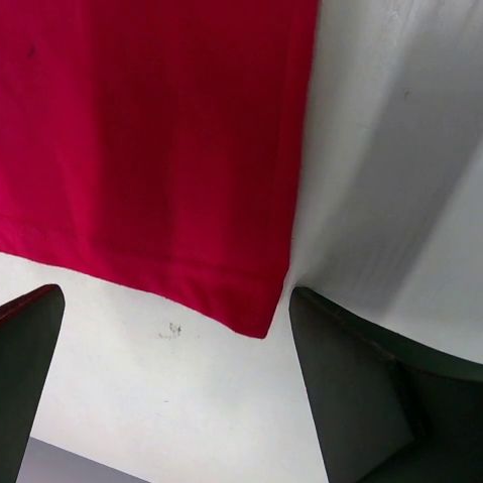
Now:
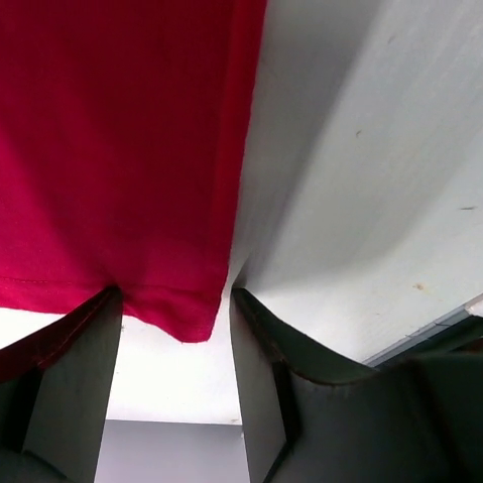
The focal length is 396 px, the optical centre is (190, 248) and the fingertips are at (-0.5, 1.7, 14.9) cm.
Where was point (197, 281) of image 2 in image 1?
[250, 260]
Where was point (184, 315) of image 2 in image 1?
[234, 299]
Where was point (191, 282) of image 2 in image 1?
[241, 261]
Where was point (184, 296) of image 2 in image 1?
[233, 275]
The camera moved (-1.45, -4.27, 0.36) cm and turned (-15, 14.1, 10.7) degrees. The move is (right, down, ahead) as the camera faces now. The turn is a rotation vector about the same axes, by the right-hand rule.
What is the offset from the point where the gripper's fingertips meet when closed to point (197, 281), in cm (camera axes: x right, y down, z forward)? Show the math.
In image 1: (250, 260)
Lens distortion: small
With the camera's turn undone = (250, 260) rotated by (15, -14.1, -10.7) degrees = (144, 153)
Disparity in y = 153 - 281 = -128 px
Pixels from centre = 153 - 248 = -95 px
Depth = (focal length · move down - pixels from centre · move ahead) / disparity = (396 · (-4.27) - (-95) · 0.36) / (-128) = (-1690.92 - (-34.2)) / (-128) = -1656.72 / (-128) = 12.9 cm
Right of the camera = (x - centre x) · depth / focal length = (197 - 190) · 12.9 / 396 = 0.2 cm
Down from the camera = (y - centre y) · depth / focal length = (281 - 248) · 12.9 / 396 = 1.1 cm
From the fingertips = (right, down, depth) - fingertips = (0.2, 1.1, 12.9) - (-0.5, 1.7, 14.9) = (0.7, -0.6, -2.0) cm
If I closed now, would that point be between the fingertips? no
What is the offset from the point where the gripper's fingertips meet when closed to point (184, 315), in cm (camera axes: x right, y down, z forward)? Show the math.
In image 1: (234, 299)
Lens distortion: small
With the camera's turn undone = (234, 299) rotated by (15, -14.1, -10.7) degrees = (135, 195)
Disparity in y = 195 - 315 = -120 px
Pixels from centre = 195 - 248 = -53 px
Depth = (focal length · move down - pixels from centre · move ahead) / disparity = (396 · (-4.27) - (-53) · 0.36) / (-120) = (-1690.92 - (-19.08)) / (-120) = -1671.84 / (-120) = 13.9 cm
Right of the camera = (x - centre x) · depth / focal length = (184 - 190) · 13.9 / 396 = -0.2 cm
Down from the camera = (y - centre y) · depth / focal length = (315 - 248) · 13.9 / 396 = 2.4 cm
From the fingertips = (right, down, depth) - fingertips = (-0.2, 2.4, 13.9) - (-0.5, 1.7, 14.9) = (0.3, 0.7, -1.0) cm
If I closed now, would that point be between the fingertips? yes
